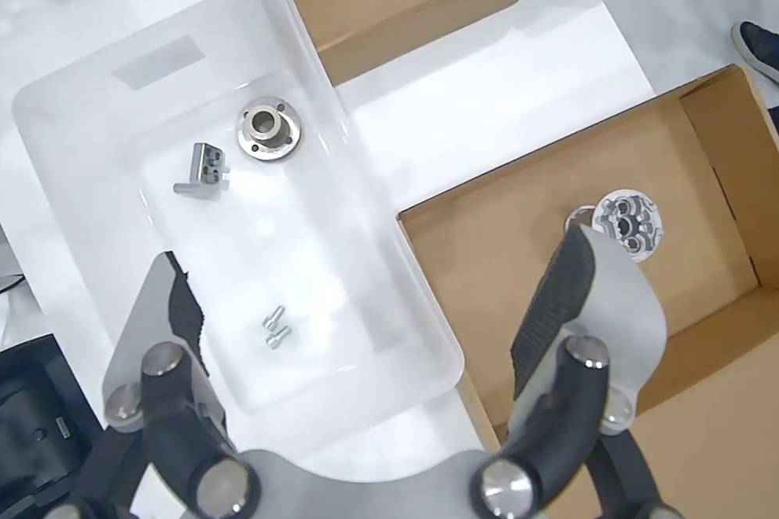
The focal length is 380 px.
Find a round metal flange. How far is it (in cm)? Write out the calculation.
Location: (270, 128)
Edge pixels: (237, 128), (302, 128)
Span in pixels = 302 − 237 = 65 px
Actual span ≈ 5.7 cm
Depth = focal length × actual span ÷ span in pixels = 380 × 5.7 ÷ 65 = 33.3 cm
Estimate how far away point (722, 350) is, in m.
0.30
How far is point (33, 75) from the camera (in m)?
0.33
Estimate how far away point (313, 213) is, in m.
0.34
